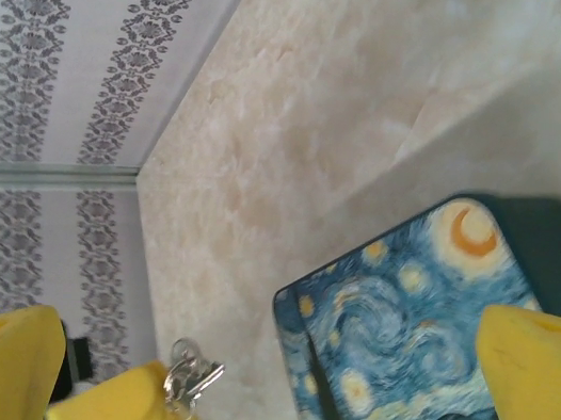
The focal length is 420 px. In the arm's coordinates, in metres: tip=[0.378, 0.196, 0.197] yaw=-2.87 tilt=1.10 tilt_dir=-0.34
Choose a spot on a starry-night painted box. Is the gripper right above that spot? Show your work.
Starry-night painted box: at (417, 335)
Spot straight below the gripper: (530, 277)
Error right in the picture ≈ -0.048 m
Error up in the picture ≈ -0.032 m
Picture right, in the arm's axes = (cos(yaw), sin(yaw)) = (cos(-2.87), sin(-2.87)) = (-0.963, -0.268)
Picture up, in the arm's axes = (-sin(yaw), cos(yaw)) = (0.268, -0.963)
Move = error right × picture right + error up × picture up = -0.048 × (-0.963, -0.268) + (-0.032) × (0.268, -0.963) = (0.038, 0.044) m
New position = tip + move = (0.378, 0.196) + (0.038, 0.044) = (0.416, 0.240) m
Distance to move = √(0.038² + 0.044²) = 0.058 m
Lined up (within 0.02 m)? 0.058 ≥ 0.02, so no
